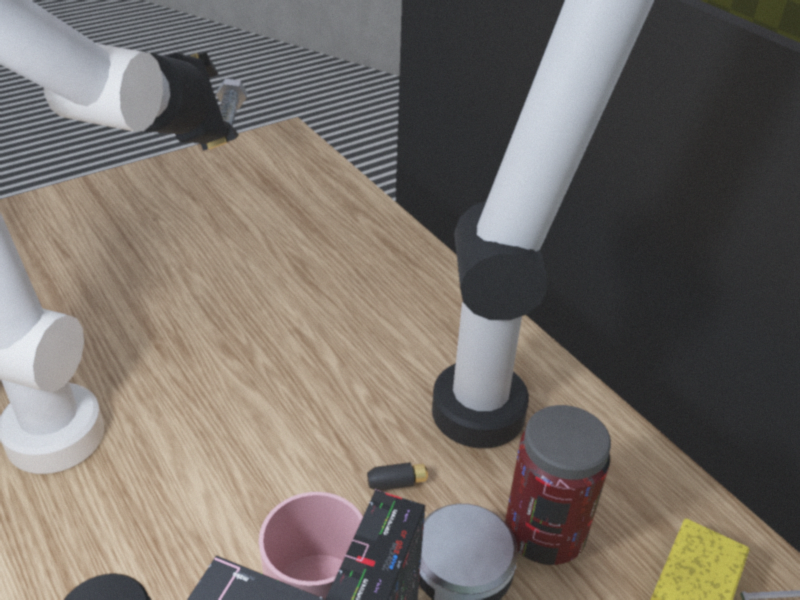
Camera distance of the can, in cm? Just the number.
67.7

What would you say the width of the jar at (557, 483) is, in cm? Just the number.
6.9

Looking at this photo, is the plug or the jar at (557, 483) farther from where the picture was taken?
plug

